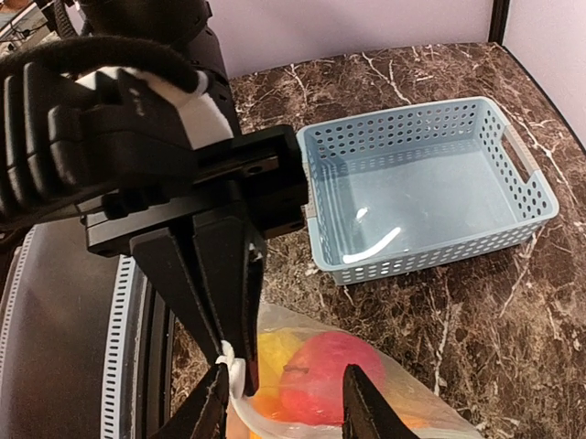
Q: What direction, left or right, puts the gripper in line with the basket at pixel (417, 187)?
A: right
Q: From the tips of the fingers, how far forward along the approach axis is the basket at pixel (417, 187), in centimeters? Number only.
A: 33.2
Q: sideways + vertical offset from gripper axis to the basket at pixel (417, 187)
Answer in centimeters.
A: right 18.6 and down 5.0
